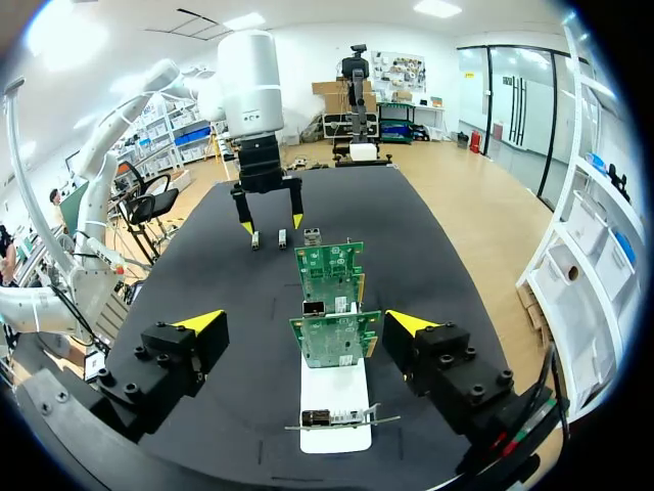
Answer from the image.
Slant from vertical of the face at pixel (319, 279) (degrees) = 2 deg
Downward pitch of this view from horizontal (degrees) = 41 deg
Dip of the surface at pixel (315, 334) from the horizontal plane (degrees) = 89 deg
